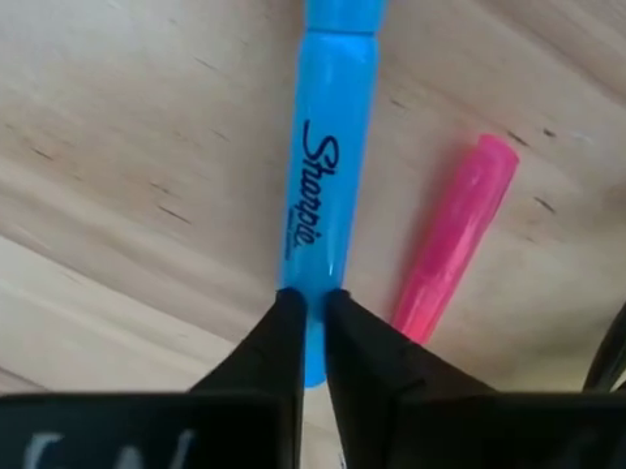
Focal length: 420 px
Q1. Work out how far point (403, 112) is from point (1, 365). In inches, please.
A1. About 5.9 in, straight-line.

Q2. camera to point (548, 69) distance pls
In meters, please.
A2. 0.098 m or so.

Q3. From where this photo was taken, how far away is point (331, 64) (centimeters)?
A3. The depth is 8.3 cm.

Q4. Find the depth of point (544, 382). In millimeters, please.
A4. Roughly 147 mm from the viewpoint.

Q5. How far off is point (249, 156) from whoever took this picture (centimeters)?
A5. The camera is 10.4 cm from point (249, 156).

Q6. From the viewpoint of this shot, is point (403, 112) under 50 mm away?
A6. no

